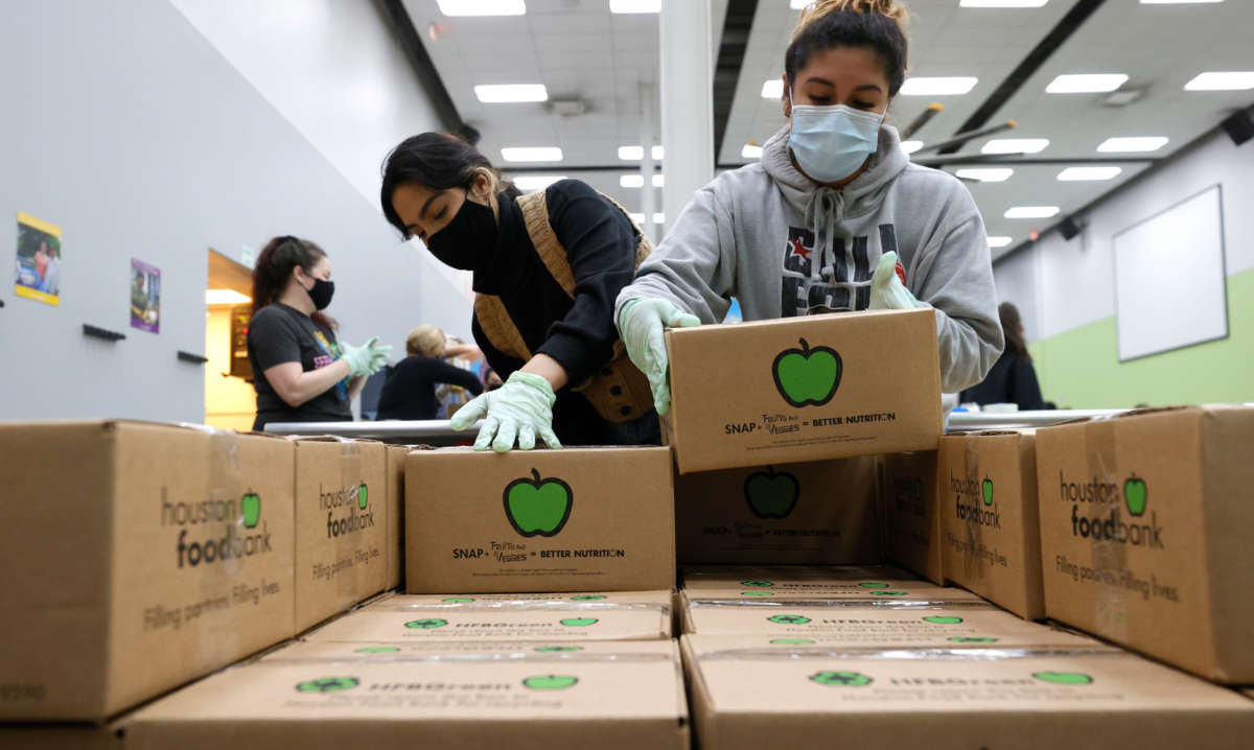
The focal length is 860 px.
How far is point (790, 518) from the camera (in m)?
1.254
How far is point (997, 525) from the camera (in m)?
0.928
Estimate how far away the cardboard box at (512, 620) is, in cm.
86.9
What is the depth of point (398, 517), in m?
1.137
